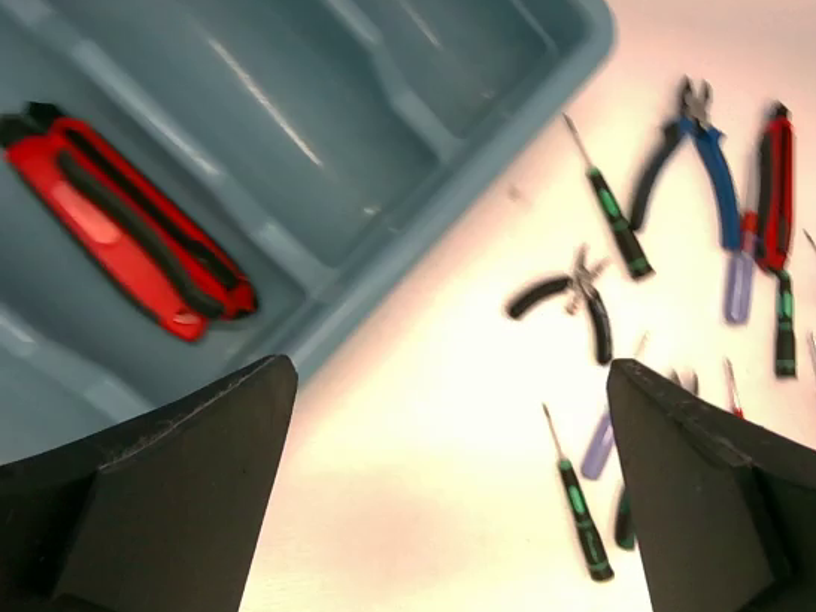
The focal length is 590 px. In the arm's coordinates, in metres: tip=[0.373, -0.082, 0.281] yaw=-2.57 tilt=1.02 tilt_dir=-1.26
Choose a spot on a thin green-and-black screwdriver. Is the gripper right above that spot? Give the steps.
Thin green-and-black screwdriver: at (594, 554)
Where the gripper would land: (335, 360)
Error right in the image ≈ 0.212 m
Error up in the image ≈ -0.151 m
Image right, in the arm's axes = (cos(yaw), sin(yaw)) = (cos(-2.57), sin(-2.57)) = (-0.841, -0.541)
Image up, in the arm's axes = (-sin(yaw), cos(yaw)) = (0.541, -0.841)
Move = error right × image right + error up × image up = 0.212 × (-0.841, -0.541) + (-0.151) × (0.541, -0.841) = (-0.260, 0.012) m
New position = tip + move = (0.373, -0.082) + (-0.260, 0.012) = (0.113, -0.070) m
Length of the move = √((-0.260)² + 0.012²) = 0.260 m
Lined up (within 0.02 m)? 0.260 ≥ 0.02, so no
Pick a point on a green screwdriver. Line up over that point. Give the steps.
Green screwdriver: at (637, 264)
Where the gripper would land: (335, 360)
Error right in the image ≈ 0.251 m
Error up in the image ≈ 0.075 m
Image right, in the arm's axes = (cos(yaw), sin(yaw)) = (cos(-2.57), sin(-2.57)) = (-0.841, -0.541)
Image up, in the arm's axes = (-sin(yaw), cos(yaw)) = (0.541, -0.841)
Move = error right × image right + error up × image up = 0.251 × (-0.841, -0.541) + 0.075 × (0.541, -0.841) = (-0.171, -0.199) m
New position = tip + move = (0.373, -0.082) + (-0.171, -0.199) = (0.202, -0.281) m
Length of the move = √((-0.171)² + (-0.199)²) = 0.262 m
Lined up before moving (within 0.02 m)? 0.262 ≥ 0.02, so no
